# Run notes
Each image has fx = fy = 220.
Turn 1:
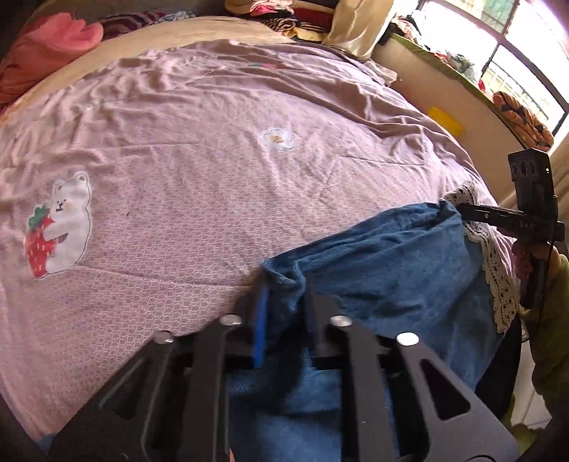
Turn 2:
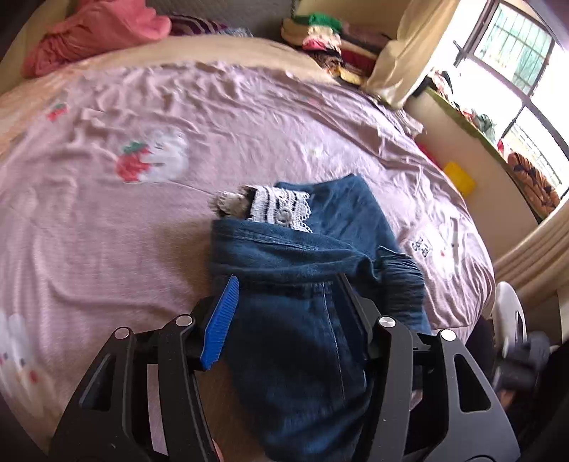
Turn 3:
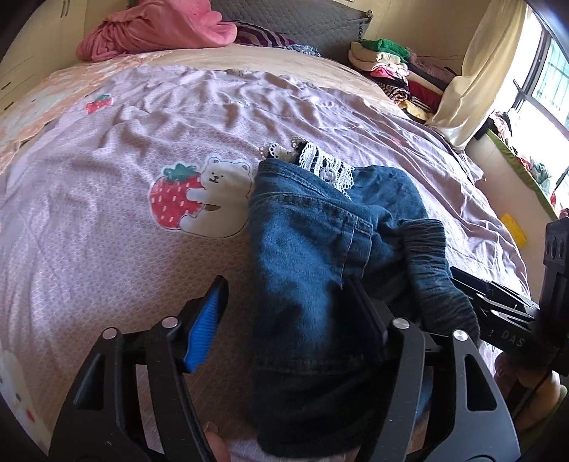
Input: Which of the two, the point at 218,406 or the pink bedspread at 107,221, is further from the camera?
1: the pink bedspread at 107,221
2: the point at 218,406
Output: 1: the pink bedspread at 107,221
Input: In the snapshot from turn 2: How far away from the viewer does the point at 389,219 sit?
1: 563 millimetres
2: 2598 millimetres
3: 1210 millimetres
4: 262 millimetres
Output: 4: 262 millimetres
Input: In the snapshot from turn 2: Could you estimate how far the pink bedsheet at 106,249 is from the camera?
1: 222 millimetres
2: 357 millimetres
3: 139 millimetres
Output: 3: 139 millimetres
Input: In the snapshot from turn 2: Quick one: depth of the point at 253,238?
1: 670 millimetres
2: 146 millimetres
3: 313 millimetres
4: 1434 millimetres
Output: 2: 146 millimetres
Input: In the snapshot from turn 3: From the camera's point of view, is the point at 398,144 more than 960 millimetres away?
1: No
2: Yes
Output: 1: No
